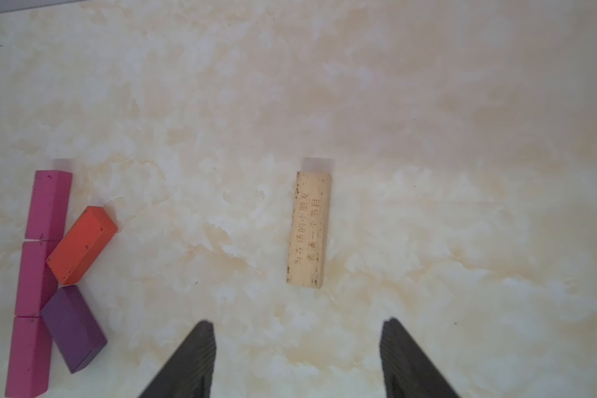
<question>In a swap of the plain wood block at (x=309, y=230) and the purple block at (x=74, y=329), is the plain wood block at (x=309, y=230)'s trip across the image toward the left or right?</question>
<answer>Left.</answer>
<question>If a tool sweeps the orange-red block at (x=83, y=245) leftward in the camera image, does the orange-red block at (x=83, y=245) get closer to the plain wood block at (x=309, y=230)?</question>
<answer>No.</answer>
